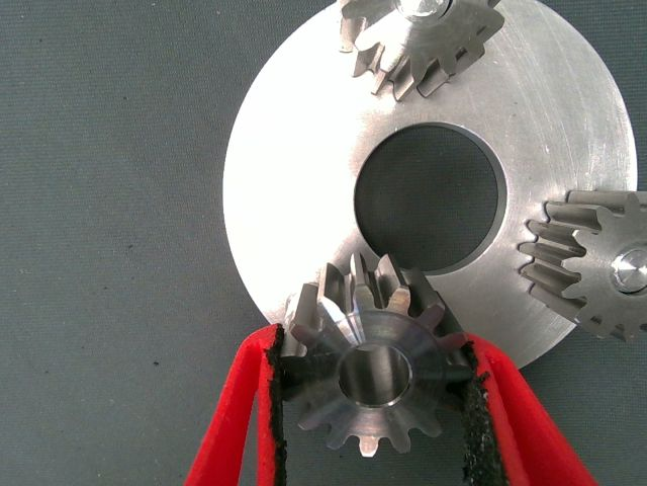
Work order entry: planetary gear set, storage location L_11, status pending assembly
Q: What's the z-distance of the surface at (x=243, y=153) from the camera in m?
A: Approximately 0.123m.
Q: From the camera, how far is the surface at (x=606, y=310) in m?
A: Approximately 0.104m.
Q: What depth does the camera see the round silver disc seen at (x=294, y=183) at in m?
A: Approximately 0.125m.
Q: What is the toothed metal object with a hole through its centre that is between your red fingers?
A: It is a metal gear.
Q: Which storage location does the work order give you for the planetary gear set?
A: The storage location is L_11.
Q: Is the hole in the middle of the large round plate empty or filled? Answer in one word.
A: Empty
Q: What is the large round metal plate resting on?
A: A dark grey surface
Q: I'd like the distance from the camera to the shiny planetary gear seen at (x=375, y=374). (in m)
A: Approximately 0.086m.
